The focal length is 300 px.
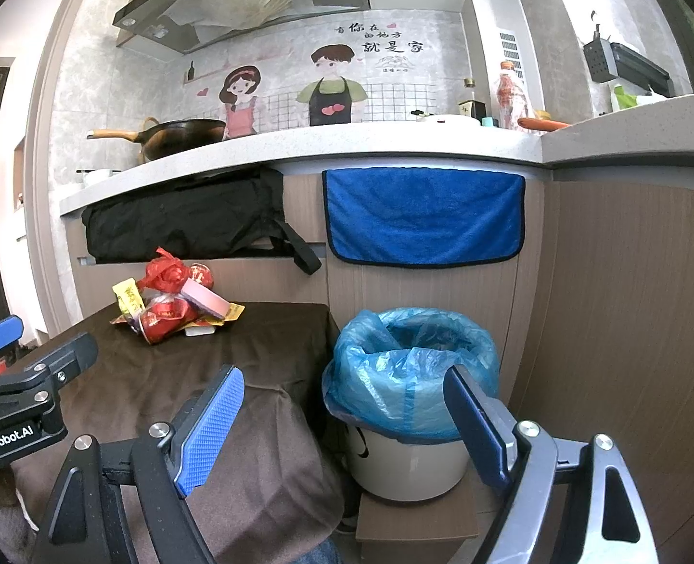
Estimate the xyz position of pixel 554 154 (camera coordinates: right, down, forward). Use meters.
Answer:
(0.333, -0.205, 0.355)

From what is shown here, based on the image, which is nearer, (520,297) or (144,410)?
(144,410)

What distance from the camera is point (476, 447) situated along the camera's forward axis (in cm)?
7.6

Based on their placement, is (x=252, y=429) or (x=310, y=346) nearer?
(x=252, y=429)

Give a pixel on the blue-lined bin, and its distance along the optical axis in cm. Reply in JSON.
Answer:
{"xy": [412, 385], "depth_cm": 31.7}

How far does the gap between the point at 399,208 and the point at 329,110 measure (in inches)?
28.20

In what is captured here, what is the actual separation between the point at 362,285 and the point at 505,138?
0.371 metres

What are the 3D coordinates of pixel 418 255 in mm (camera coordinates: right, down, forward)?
(124, -46, 499)

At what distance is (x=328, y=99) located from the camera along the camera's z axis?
0.949 meters

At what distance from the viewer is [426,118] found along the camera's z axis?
550 mm

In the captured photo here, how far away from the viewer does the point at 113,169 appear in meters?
0.842

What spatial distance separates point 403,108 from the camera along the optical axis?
36.28 inches

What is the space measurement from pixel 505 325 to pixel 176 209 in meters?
0.722

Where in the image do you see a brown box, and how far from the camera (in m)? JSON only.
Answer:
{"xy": [412, 519], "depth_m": 0.365}

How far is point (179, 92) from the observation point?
1003 millimetres

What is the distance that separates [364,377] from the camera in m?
0.340

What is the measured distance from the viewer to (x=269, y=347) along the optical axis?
0.414 meters

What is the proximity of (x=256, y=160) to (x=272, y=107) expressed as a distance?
698 mm

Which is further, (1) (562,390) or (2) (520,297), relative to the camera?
(2) (520,297)
